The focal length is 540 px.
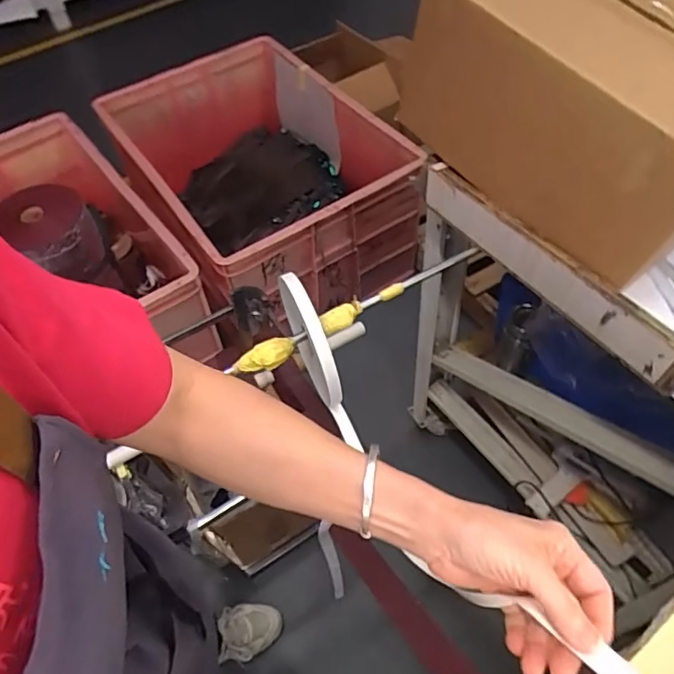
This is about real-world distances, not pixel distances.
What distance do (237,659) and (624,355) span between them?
3.196 ft

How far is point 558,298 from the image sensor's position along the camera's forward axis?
24.72 inches

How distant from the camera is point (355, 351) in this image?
64.31 inches

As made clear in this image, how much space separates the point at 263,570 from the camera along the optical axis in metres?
1.25

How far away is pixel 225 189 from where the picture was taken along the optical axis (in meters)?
1.80

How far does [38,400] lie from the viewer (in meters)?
0.27

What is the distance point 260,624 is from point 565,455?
2.355 ft

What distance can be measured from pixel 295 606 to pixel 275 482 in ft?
3.26

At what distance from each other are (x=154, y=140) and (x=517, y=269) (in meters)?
1.55

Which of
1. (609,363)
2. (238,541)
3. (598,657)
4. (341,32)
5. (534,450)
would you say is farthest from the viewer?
(341,32)

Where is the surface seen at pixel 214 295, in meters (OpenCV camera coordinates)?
(-0.334, -0.114, 1.480)

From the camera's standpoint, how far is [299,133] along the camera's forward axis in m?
1.86

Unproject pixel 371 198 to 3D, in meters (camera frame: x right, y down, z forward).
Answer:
(0.085, -0.343, 1.347)

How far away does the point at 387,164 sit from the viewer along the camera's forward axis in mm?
1579

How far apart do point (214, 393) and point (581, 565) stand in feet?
0.83

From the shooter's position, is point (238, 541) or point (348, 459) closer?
point (348, 459)

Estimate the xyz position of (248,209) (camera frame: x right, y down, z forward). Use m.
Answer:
(-0.291, -0.421, 1.788)

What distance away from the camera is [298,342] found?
0.66m

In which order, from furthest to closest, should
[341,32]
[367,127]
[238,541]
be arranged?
[341,32]
[367,127]
[238,541]

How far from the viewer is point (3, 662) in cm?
24.7

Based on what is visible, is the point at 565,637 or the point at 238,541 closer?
the point at 565,637

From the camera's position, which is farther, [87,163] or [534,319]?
[87,163]

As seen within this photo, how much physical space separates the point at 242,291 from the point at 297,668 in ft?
2.62
